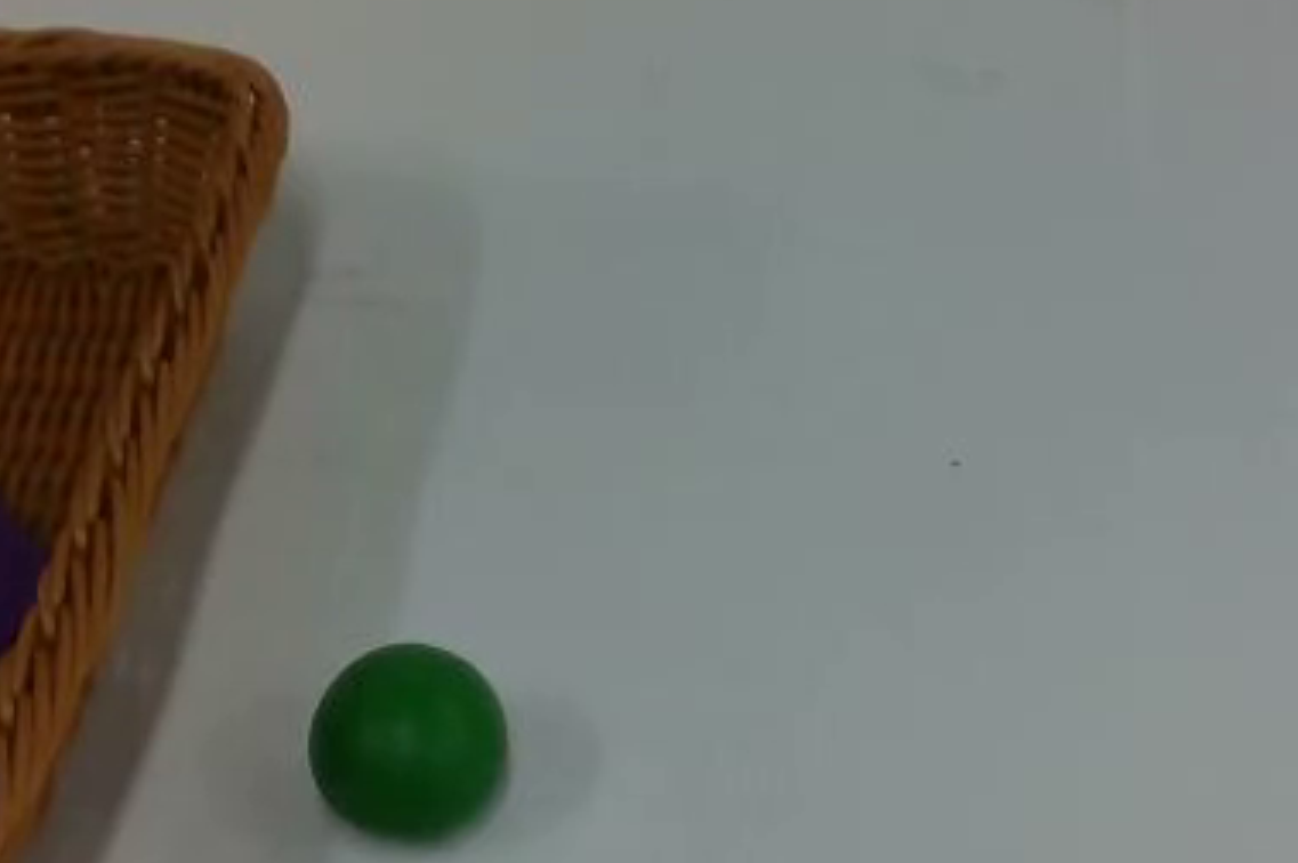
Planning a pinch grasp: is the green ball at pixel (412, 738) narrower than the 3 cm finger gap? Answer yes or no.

no

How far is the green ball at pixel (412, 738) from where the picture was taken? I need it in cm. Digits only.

44.4

